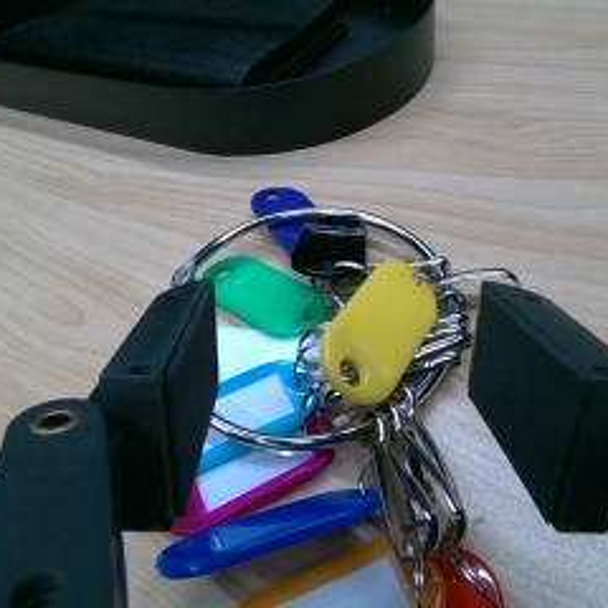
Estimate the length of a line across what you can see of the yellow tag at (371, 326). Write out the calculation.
True size ≈ 2.1 cm
Edge pixels: (344, 304), (411, 358)
Size in pixels = √((411 − 344)² + (358 − 304)²) = 86 px
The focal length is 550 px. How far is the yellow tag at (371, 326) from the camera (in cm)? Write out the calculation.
Distance from the camera = focal length × true size ÷ size in pixels = 550 × 2.1 ÷ 86 = 13.4 cm
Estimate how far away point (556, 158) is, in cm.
20.1
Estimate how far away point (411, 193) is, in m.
0.20
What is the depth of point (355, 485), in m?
0.13
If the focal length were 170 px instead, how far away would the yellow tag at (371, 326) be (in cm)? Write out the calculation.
Distance from the camera = focal length × true size ÷ size in pixels = 170 × 2.1 ÷ 86 = 4.2 cm
